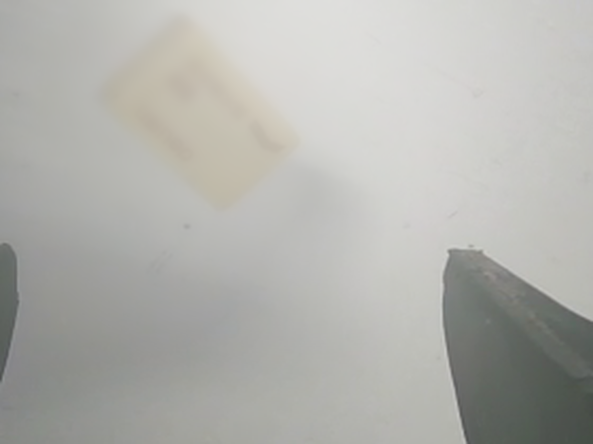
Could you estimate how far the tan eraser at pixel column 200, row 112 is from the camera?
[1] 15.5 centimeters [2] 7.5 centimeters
1
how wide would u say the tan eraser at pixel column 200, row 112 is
2.2 centimeters
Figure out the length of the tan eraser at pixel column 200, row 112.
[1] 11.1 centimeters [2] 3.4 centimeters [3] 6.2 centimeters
2
